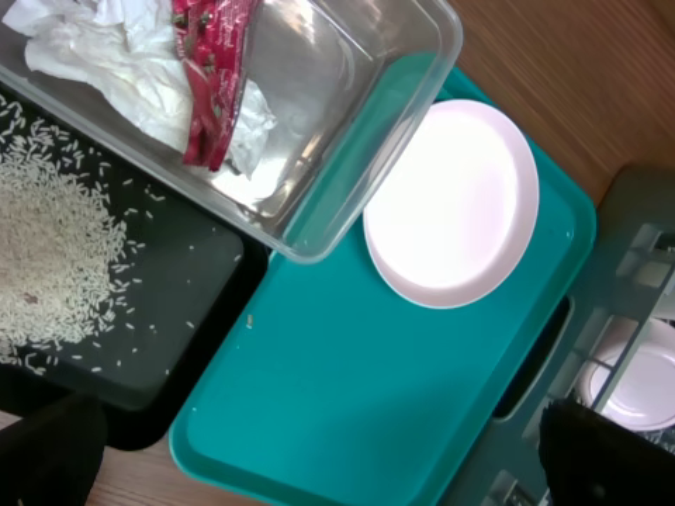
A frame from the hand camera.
Distance from camera: which is greater, point 556,467 or point 606,263? Point 606,263, I'd say.
Distance from camera: which is greater, point 530,44 or point 291,217? Point 530,44, I'd say.
Distance from camera: which is greater, point 556,249 or point 377,194? Point 556,249, I'd say.
What's the camera's distance to point 266,390? That's 402 mm.
Please determine how far apart point 556,467 and point 556,249 are. I get 448 mm.
I'd like to know the distance between point 291,217 and point 266,390. Estimated: 156 mm.
From point 606,263, how far is point 377,194? Best guess: 264 mm.
